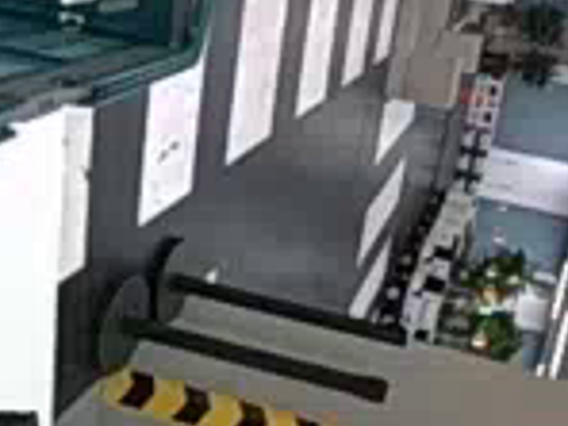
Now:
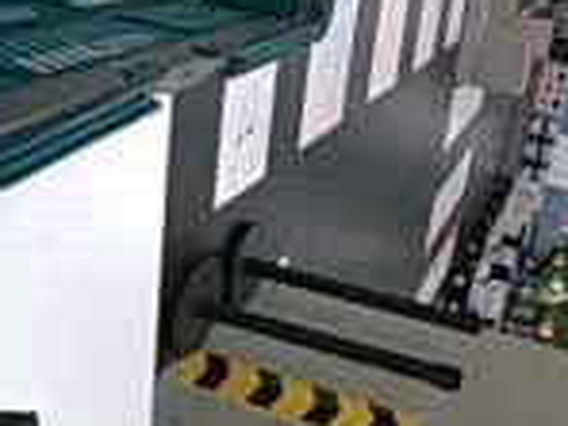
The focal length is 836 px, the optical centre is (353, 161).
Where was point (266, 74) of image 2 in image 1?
[190, 90]
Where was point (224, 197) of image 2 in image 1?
[149, 213]
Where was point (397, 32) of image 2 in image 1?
[325, 47]
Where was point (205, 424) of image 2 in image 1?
out of view
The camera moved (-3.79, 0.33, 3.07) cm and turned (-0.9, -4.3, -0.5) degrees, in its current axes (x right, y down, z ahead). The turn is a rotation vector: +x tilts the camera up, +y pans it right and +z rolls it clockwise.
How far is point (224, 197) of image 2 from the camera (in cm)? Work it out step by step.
In image 1: (149, 213)
Lens distortion: small
Corrected for the turn = (149, 213) rotated by (0.9, 4.3, 0.5) degrees = (214, 198)
Parallax in x = 214 - 224 = -10 px
Pixels from centre = 214 - 353 = -139 px
Depth = (focal length * move right - pixels from centre * move ahead) / parallax = (836 * (-3.79) - (-139) * 3.07) / (-10) = (-3168.44 - (-426.73)) / (-10) = -2741.71 / (-10) = 274.2 cm
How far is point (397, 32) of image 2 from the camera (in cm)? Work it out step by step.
In image 1: (325, 47)
Lens distortion: small
Corrected for the turn = (325, 47) rotated by (0.9, 4.3, 0.5) degrees = (389, 34)
Parallax in x = 389 - 397 = -8 px, too small to triangulate
Depth by eye: about 448.1 cm
